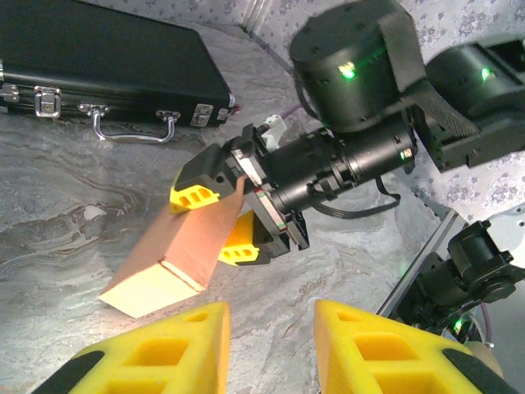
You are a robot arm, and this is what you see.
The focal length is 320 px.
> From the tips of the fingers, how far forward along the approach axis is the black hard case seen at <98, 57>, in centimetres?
37.7 cm ahead.
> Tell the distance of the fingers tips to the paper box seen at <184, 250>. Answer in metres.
Around 0.167 m, I'd say.
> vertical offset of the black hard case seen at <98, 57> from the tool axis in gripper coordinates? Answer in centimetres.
Move 5.7 cm up.
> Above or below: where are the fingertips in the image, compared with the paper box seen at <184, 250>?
In the image, the fingertips are below the paper box seen at <184, 250>.
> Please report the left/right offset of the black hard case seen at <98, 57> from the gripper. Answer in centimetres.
Around 22.2 cm to the left.
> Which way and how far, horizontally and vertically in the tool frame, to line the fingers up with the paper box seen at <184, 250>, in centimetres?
It's 6.5 cm to the left and 7.1 cm down in the gripper's frame.
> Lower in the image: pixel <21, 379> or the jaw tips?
Pixel <21, 379> is lower in the image.
